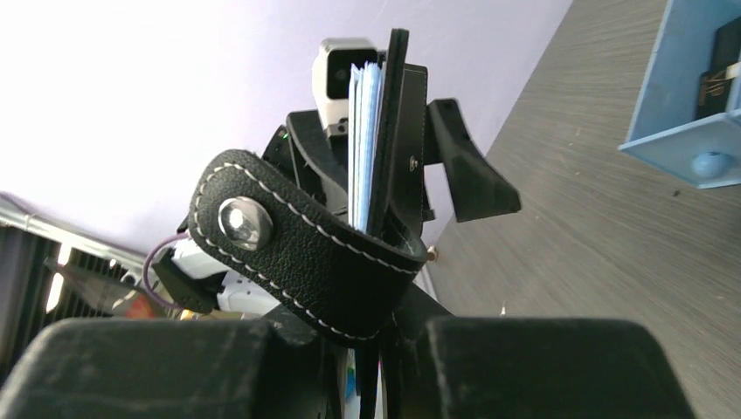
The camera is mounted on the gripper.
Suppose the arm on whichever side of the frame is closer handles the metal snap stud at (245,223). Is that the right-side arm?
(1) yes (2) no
(2) no
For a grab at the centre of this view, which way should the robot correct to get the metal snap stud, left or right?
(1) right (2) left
(2) left
